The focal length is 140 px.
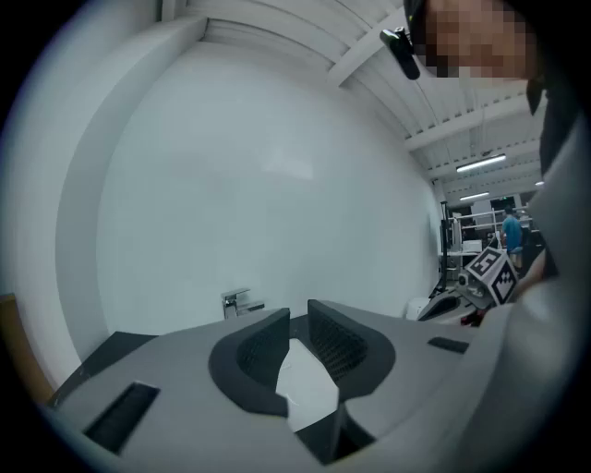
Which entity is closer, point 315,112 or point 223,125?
point 223,125

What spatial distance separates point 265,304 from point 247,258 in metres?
0.21

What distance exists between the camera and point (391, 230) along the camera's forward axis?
1022 mm

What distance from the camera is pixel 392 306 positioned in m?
1.00

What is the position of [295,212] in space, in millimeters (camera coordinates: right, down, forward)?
(-7, -105, 633)

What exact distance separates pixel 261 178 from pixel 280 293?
0.51 meters

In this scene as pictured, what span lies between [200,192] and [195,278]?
1.044ft

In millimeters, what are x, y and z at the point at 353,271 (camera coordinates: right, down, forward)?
(332, 208, 773)

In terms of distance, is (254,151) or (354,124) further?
(354,124)

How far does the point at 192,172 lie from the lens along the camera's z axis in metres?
0.44

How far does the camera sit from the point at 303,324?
1.735ft

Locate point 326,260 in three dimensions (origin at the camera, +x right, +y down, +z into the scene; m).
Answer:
(0.150, 0.128, 0.688)

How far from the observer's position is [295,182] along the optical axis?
64.4 cm

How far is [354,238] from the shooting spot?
796 millimetres

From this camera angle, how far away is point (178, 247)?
407 millimetres

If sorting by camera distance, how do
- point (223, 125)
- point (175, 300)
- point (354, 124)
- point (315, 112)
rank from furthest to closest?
point (354, 124) > point (315, 112) > point (223, 125) > point (175, 300)

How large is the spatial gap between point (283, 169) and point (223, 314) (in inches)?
26.66

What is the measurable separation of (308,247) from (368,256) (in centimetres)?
47.0

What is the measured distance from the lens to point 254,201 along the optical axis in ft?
1.81

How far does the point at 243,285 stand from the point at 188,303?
0.22 metres

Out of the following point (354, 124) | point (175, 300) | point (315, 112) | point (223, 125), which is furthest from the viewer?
point (354, 124)

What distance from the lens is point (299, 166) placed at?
66.1 centimetres

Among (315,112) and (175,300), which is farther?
(315,112)
